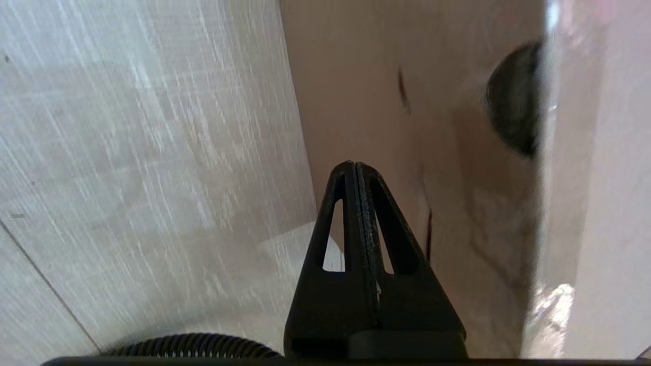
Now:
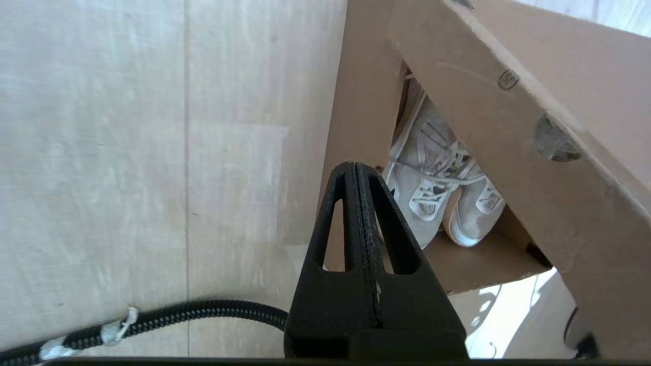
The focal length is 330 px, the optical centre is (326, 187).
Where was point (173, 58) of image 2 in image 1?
out of view
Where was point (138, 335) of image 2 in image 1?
out of view
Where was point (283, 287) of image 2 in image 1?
[261, 288]
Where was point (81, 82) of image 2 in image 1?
out of view
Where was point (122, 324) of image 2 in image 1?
out of view
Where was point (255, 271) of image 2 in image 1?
[203, 277]
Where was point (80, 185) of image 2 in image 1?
out of view
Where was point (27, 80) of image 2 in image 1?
out of view
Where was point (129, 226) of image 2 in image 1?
out of view
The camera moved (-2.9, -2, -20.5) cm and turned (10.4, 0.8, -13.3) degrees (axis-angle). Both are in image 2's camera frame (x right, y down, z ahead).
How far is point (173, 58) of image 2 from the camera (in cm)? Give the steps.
In image 1: out of view, so can't triangulate
Estimated depth ≈ 32.3 cm
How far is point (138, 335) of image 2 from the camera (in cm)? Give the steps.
In image 1: out of view, so can't triangulate
Estimated depth ≈ 42.9 cm
